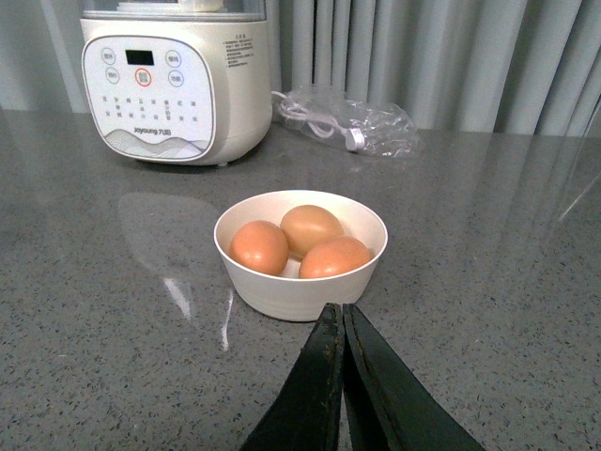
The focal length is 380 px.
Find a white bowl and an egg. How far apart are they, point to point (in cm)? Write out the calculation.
White bowl: at (285, 296), depth ≈ 22.5 cm
Egg: at (259, 244), depth ≈ 25.8 cm
Gap in the image plane ≈ 3.5 cm
Depth gap = 25.8 − 22.5 = 3.3 cm
Distance = √(gap in the image plane² + depth gap²) = √(3.5² + 3.3²) = 4.8 cm
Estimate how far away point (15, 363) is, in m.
0.218
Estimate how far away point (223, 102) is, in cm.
41.4
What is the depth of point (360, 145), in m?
0.531
